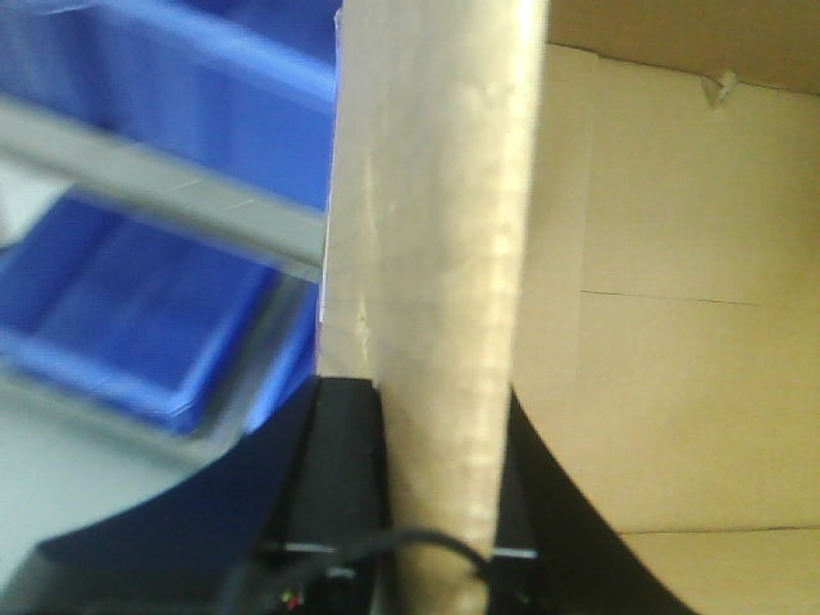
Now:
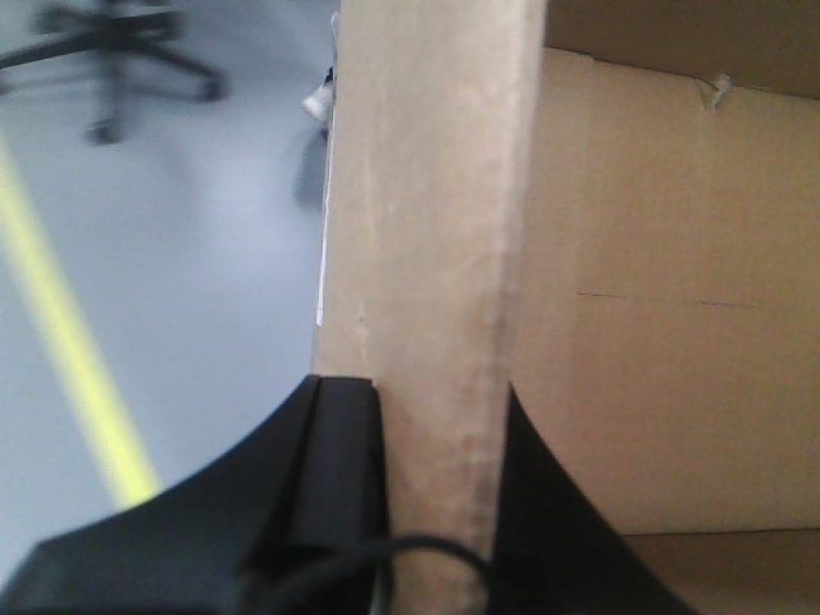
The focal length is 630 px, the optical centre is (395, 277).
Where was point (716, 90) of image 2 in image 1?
[721, 87]
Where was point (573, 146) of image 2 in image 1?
[576, 146]
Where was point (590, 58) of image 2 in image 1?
[593, 57]
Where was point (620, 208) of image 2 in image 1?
[624, 208]
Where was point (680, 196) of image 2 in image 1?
[685, 196]
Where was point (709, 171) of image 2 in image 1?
[713, 170]
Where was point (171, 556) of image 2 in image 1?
on the gripper
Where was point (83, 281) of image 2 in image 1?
hidden
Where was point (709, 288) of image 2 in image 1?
[714, 289]
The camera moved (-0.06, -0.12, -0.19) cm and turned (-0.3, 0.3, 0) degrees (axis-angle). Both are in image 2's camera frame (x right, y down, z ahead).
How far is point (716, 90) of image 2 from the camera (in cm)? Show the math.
Match in image 1: (721, 87)
Lens distortion: small
Without the rotation = (721, 87) rotated by (0.3, -0.3, 0) degrees = (717, 84)
Parallax in y = 84 - 90 = -6 px, too small to triangulate
Estimated depth ≈ 33.4 cm
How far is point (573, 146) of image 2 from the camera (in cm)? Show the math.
Match in image 1: (576, 146)
Lens distortion: small
Without the rotation = (576, 146) rotated by (0.3, -0.3, 0) degrees = (573, 143)
Parallax in y = 143 - 146 = -3 px, too small to triangulate
Estimated depth ≈ 33.9 cm
